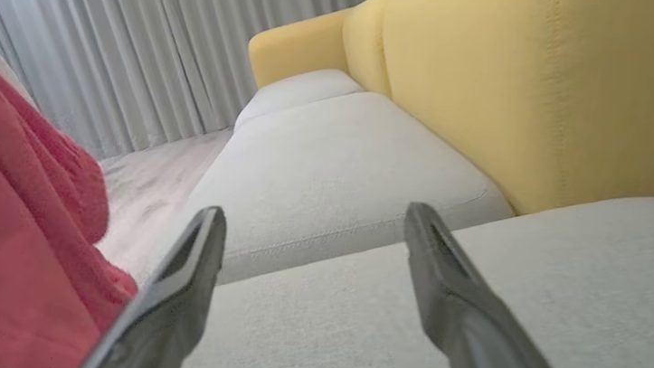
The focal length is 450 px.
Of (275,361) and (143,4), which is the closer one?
(275,361)

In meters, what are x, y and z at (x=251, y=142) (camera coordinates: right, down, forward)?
(-0.192, -0.106, 1.133)

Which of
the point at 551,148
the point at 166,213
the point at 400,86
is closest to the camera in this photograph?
the point at 551,148

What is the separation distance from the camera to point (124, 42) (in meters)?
3.428

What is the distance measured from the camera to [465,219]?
2.048ft

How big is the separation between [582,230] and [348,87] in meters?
1.496

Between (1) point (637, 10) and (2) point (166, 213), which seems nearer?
(1) point (637, 10)

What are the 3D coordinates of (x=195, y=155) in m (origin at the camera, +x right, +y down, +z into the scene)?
(-0.884, -0.195, 2.972)

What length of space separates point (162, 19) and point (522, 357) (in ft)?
12.490

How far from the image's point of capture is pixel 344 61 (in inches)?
107.38

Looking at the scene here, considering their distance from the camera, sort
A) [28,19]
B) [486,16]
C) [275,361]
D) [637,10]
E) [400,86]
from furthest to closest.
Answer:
[28,19]
[400,86]
[486,16]
[637,10]
[275,361]

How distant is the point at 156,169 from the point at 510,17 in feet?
8.566

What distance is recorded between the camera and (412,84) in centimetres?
122.3

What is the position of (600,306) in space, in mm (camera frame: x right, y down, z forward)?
(188, 84, 312)

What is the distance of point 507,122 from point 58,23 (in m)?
3.762

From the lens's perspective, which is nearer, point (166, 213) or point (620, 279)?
point (620, 279)

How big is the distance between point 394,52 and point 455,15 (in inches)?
25.19

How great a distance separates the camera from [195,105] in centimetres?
361.4

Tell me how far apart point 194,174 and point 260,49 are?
0.912 metres

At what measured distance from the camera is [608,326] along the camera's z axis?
292mm

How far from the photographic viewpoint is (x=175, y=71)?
352.4 centimetres

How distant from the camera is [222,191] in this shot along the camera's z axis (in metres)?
0.817

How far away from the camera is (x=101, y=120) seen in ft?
11.785
